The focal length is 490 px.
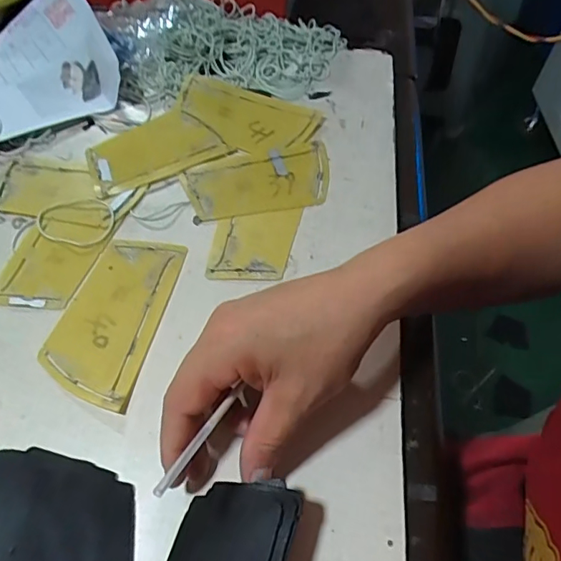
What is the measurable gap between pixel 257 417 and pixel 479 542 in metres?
0.185

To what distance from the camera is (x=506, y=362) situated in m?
1.098

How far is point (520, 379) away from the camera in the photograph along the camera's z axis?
43.45 inches

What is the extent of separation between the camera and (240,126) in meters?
0.421

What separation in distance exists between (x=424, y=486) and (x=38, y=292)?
0.275 m

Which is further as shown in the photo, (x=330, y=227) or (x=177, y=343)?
(x=330, y=227)

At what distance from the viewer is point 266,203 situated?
0.383 m

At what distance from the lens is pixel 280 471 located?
292mm

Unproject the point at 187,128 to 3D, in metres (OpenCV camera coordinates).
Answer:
(-0.078, -0.129, 0.417)

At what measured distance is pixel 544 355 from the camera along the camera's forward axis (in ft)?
3.540

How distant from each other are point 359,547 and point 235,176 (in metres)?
0.274

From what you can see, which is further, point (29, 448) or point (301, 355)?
point (29, 448)

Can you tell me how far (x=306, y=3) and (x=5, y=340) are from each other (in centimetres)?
59.6

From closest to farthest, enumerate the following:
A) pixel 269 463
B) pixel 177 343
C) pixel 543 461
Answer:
pixel 543 461 < pixel 269 463 < pixel 177 343

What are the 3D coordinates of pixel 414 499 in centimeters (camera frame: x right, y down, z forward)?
(7.6, 12.4, 27.9)

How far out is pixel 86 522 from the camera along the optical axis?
257 mm

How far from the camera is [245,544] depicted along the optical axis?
0.234 m

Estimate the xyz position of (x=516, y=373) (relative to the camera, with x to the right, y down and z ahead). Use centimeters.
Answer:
(52.8, 20.9, 110.3)

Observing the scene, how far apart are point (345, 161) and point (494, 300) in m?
0.165

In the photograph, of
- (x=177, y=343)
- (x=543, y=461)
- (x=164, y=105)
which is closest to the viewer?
(x=543, y=461)

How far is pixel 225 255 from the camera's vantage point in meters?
0.355

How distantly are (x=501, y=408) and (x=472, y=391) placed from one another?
6.8 centimetres

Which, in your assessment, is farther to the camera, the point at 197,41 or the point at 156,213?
the point at 197,41
